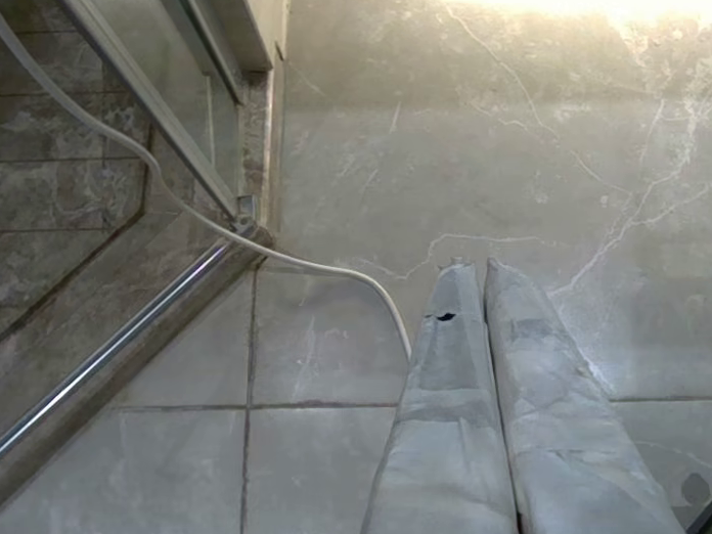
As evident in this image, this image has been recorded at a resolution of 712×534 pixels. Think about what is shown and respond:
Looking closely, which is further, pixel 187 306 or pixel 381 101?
pixel 381 101

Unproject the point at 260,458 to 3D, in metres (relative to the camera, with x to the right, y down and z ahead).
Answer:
(-0.090, 0.182, 0.625)

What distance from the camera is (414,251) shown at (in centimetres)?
67.6

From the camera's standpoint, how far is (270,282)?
2.232ft

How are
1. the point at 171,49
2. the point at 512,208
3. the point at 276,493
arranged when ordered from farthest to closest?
1. the point at 512,208
2. the point at 276,493
3. the point at 171,49

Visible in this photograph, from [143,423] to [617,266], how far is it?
1.614 ft

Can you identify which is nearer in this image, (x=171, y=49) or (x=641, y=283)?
(x=171, y=49)

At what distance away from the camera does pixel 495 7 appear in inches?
29.78

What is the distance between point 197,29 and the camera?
59.7cm

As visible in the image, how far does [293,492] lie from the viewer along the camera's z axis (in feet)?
2.007

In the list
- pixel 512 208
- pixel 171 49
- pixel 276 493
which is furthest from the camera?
pixel 512 208

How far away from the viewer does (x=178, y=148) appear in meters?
0.516

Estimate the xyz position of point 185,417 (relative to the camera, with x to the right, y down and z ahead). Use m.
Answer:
(-0.163, 0.146, 0.644)

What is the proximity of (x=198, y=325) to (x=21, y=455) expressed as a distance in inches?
7.66

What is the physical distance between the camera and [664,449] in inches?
23.15

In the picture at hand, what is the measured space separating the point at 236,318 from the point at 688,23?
59.4 centimetres

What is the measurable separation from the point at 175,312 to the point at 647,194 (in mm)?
491

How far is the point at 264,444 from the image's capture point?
24.76 inches

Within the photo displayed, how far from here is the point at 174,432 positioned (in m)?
0.641

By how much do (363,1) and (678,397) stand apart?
549 mm

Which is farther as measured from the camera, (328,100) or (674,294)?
(328,100)

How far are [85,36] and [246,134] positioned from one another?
316mm

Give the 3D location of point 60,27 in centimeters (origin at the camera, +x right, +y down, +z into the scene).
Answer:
(-31.0, -25.3, 75.2)
